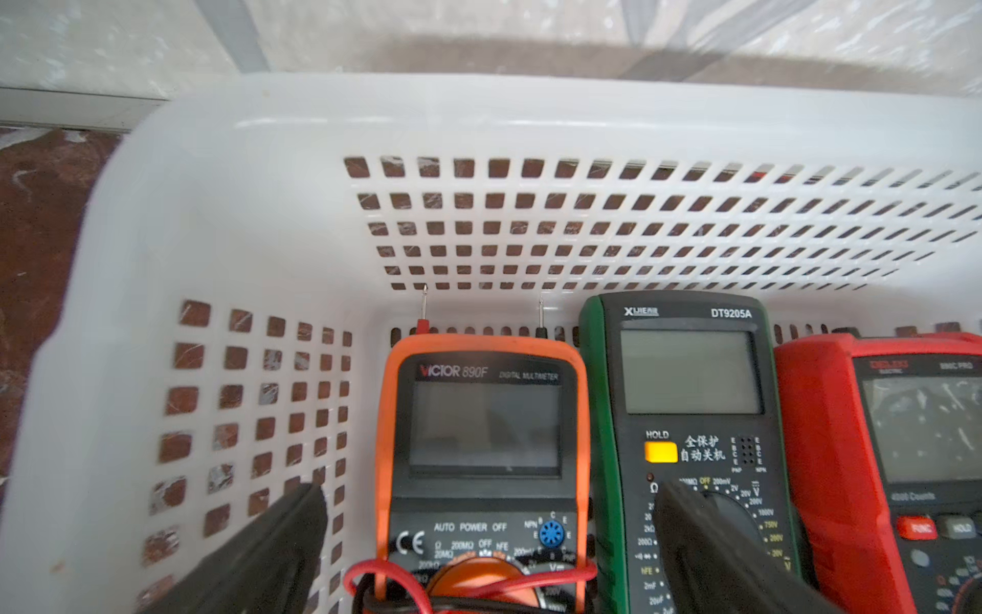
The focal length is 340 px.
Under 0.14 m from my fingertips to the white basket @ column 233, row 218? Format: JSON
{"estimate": true}
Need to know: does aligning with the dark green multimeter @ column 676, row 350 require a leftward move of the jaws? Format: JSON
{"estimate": false}
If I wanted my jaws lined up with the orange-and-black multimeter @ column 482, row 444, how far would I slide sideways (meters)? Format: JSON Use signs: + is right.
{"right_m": -0.002}
